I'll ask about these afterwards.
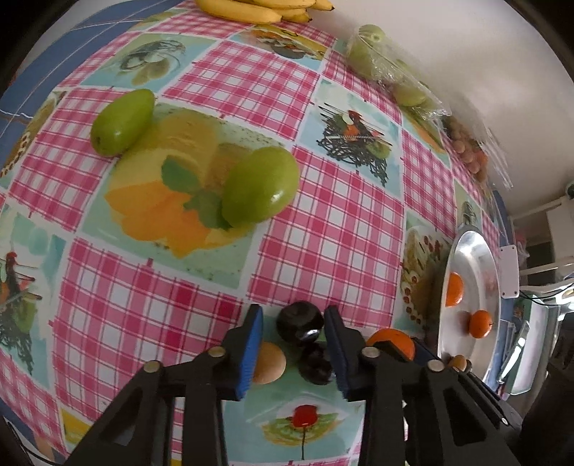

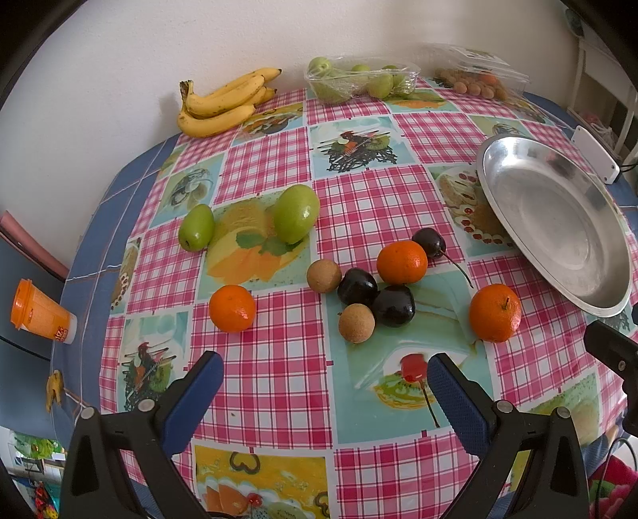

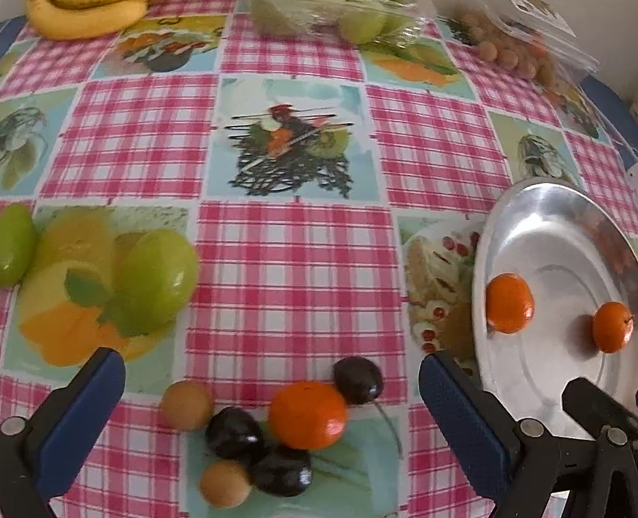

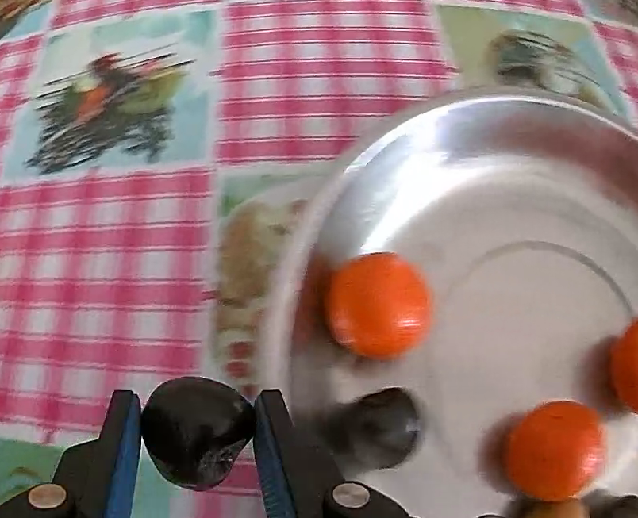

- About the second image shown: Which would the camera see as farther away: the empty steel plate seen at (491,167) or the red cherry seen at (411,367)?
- the empty steel plate
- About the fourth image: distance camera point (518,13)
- It's about 26.9cm away.
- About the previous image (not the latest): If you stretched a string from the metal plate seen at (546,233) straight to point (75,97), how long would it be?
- Looks like 41.8cm.
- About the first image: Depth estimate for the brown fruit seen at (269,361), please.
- That's 11.1cm.
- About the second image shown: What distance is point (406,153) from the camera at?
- It's about 24.7cm away.
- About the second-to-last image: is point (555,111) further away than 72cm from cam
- No.
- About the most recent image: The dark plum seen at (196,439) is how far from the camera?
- Close to 10.4cm.
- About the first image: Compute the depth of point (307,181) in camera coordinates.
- 16.1cm.
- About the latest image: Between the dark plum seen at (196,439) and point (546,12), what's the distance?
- Approximately 32.2cm.
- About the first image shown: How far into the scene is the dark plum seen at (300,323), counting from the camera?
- Depth: 12.0cm.
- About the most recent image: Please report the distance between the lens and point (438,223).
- Close to 20.7cm.
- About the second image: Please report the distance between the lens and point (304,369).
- 16.9cm or so.
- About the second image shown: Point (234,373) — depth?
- Approximately 17.6cm.
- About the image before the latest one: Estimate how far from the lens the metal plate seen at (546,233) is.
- Close to 25.3cm.
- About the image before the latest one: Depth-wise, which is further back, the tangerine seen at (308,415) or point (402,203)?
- Point (402,203) is farther.
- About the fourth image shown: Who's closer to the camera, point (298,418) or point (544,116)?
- Point (298,418).
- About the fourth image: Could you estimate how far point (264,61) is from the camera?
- About 24.9cm from the camera.
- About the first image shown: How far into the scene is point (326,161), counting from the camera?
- The camera is 17.2cm from point (326,161).
